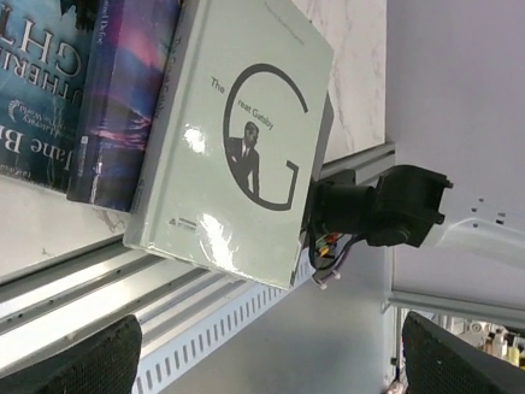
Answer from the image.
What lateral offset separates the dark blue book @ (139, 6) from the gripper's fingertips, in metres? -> Left: 0.073m
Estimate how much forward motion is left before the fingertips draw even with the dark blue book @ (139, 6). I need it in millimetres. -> Around 195mm
